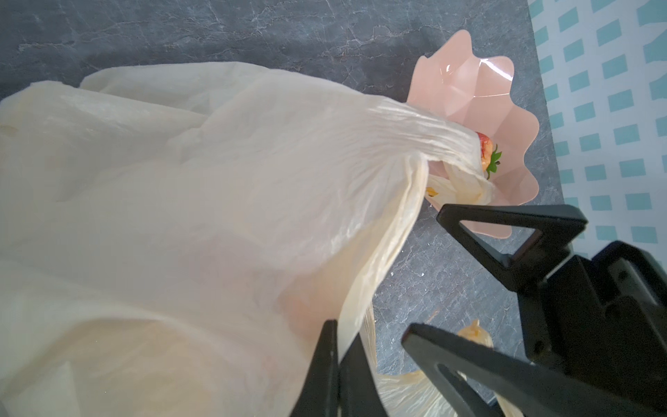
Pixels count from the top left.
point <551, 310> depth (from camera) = 14.9 cm
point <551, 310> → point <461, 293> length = 23.0 cm
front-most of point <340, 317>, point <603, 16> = Point <340, 317>
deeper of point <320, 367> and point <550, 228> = Point <550, 228>
